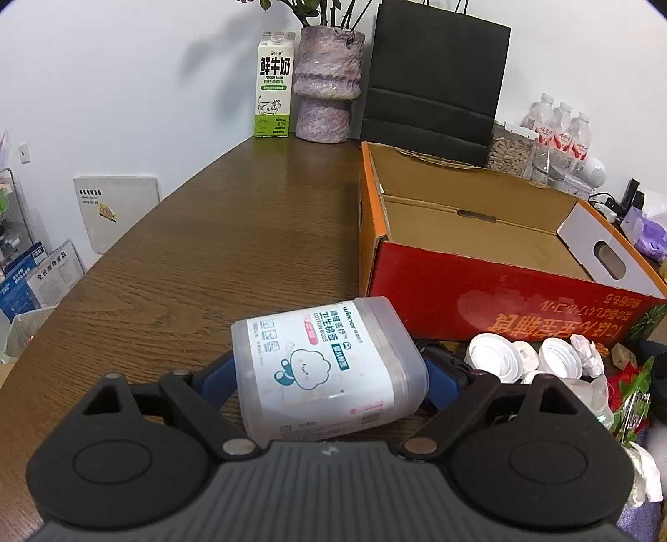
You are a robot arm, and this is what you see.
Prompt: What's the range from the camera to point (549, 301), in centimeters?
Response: 17 centimeters.

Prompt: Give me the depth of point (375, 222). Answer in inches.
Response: 7 inches.

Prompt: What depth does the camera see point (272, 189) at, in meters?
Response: 0.37 meters.

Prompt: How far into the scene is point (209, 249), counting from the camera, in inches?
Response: 10 inches.

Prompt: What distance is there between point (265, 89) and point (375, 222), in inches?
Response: 20 inches.

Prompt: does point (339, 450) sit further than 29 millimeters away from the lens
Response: Yes.

